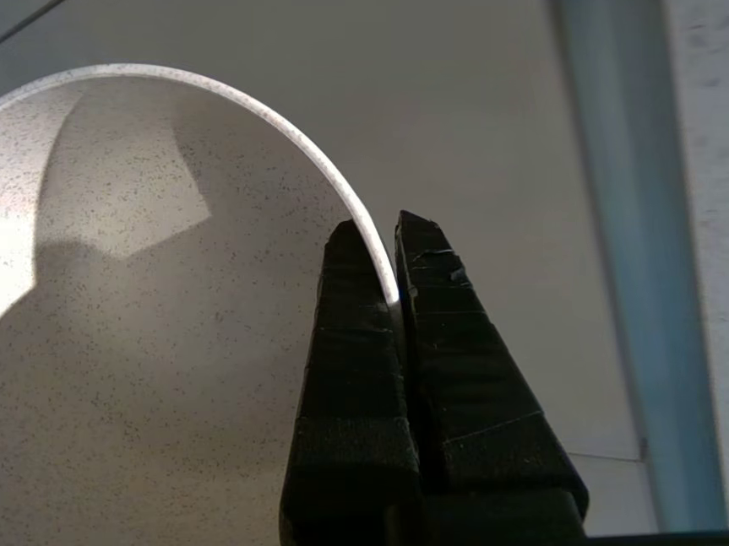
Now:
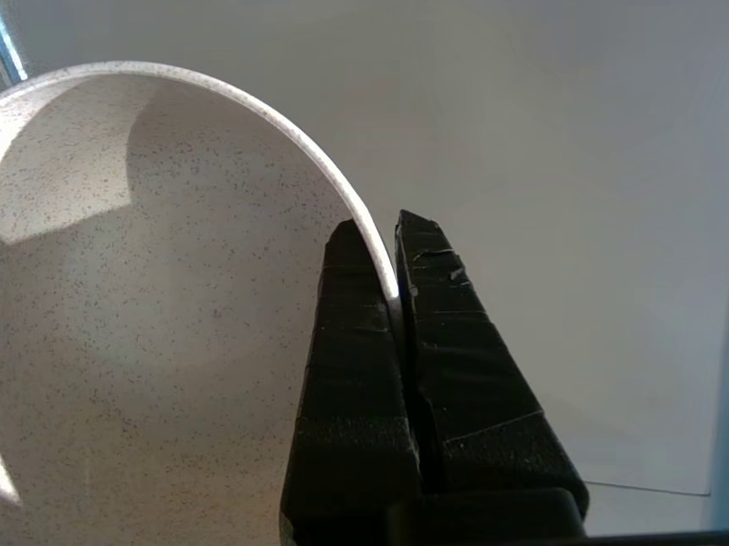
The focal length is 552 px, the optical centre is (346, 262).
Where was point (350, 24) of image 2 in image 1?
[244, 75]
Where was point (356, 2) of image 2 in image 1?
[244, 58]
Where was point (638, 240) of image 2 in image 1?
[504, 224]
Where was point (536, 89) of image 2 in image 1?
[388, 108]
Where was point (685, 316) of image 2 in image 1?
[565, 288]
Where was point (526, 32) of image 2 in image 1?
[367, 64]
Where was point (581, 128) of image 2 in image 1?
[430, 135]
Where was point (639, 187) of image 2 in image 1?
[491, 179]
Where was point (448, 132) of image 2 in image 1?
[334, 149]
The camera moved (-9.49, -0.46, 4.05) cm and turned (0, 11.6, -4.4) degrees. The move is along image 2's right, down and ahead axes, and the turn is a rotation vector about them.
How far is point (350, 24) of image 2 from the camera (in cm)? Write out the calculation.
Same point in image 1: (244, 75)
Lens distortion: small
Without the rotation = (244, 75) rotated by (0, -11.6, 4.4) degrees = (138, 52)
Shift in x = 138 − 350 = -212 px
Pixels from centre = 138 − 346 = -208 px
Depth = (focal length × move right − pixels from centre × move ahead) ÷ shift = (552 × (-9.49) − (-208) × 4.05) ÷ (-212) = (-5238.48 − (-842.4)) ÷ (-212) = -4396.08 ÷ (-212) = 20.7 cm
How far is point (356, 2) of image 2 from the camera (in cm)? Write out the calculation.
Same point in image 1: (244, 58)
Lens distortion: small
Without the rotation = (244, 58) rotated by (0, -11.6, 4.4) degrees = (140, 34)
Shift in x = 140 − 356 = -216 px
Pixels from centre = 140 − 346 = -206 px
Depth = (focal length × move right − pixels from centre × move ahead) ÷ shift = (552 × (-9.49) − (-206) × 4.05) ÷ (-216) = (-5238.48 − (-834.3)) ÷ (-216) = -4404.18 ÷ (-216) = 20.4 cm
